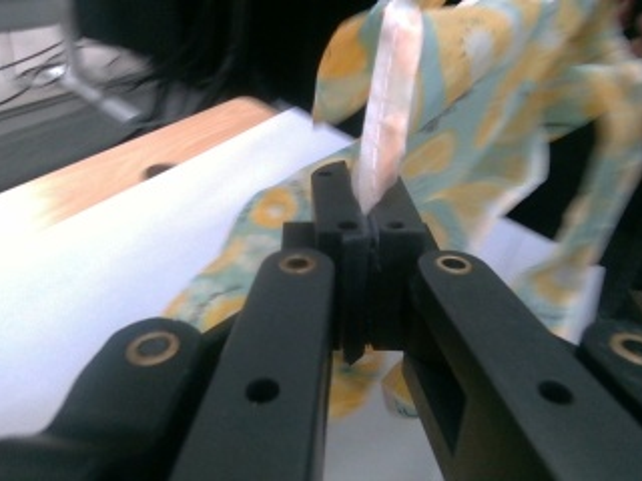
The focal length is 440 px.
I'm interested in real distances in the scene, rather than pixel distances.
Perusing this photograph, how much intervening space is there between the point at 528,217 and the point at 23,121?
1724 millimetres

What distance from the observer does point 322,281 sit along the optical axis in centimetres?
7.7

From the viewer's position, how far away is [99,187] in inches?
19.37

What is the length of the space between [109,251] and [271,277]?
0.38 meters

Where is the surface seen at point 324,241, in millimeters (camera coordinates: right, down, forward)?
(1, 0, 92)

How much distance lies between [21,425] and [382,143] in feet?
1.03

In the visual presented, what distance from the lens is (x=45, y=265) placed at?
38.0 cm

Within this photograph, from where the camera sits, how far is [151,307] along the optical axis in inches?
14.64

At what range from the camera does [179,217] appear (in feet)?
1.51

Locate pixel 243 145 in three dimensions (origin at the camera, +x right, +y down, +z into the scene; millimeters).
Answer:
(-104, -129, 588)

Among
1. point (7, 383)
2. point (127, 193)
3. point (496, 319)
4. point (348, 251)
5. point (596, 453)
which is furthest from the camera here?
point (127, 193)

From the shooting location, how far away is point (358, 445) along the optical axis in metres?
0.31

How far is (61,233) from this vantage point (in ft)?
1.34

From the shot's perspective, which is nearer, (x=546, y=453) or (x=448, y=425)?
(x=546, y=453)

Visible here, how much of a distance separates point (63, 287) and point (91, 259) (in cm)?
3.7

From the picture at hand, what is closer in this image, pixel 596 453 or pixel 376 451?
pixel 596 453

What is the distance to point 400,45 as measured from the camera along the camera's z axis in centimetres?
10.1

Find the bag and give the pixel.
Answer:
(518, 111)
